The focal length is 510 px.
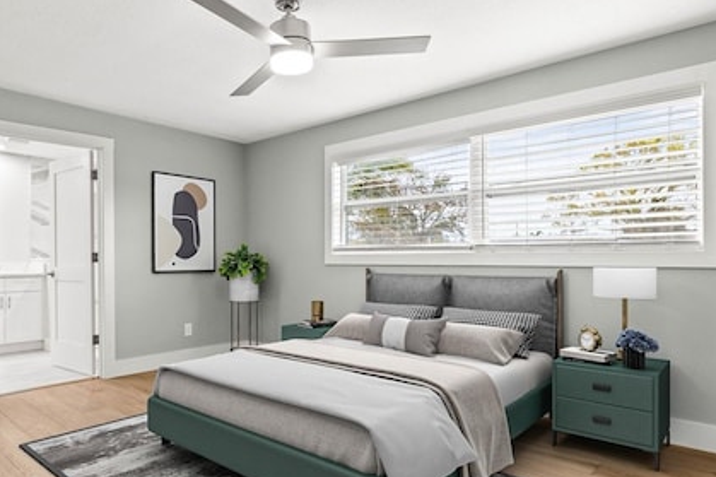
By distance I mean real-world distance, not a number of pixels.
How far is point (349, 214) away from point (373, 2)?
2.51 metres

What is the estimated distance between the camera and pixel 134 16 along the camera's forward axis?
9.61 feet

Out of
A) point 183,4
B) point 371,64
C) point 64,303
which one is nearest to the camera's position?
point 183,4

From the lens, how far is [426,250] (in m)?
4.62

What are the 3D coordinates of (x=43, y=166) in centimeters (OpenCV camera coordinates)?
(-412, -94, 636)

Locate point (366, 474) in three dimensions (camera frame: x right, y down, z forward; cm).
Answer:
(3, 94, 200)

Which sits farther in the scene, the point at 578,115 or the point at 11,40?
the point at 578,115

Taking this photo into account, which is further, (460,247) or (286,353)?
(460,247)

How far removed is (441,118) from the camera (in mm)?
4521

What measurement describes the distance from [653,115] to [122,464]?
396 centimetres

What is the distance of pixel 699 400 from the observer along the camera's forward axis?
132 inches

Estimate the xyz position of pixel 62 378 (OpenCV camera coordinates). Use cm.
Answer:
(-290, 137, 464)

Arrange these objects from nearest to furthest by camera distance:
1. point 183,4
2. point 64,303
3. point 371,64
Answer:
1. point 183,4
2. point 371,64
3. point 64,303

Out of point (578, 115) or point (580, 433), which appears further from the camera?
point (578, 115)

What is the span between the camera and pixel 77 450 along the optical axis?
2.90m

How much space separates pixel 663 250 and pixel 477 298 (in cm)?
123

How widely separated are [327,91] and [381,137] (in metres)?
0.77

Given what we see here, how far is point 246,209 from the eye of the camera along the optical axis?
20.1ft

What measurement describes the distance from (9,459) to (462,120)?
4.01 metres

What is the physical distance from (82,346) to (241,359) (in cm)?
274

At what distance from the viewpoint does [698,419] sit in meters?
3.36

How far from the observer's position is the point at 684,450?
333cm

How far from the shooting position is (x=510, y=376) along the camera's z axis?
3.12 meters
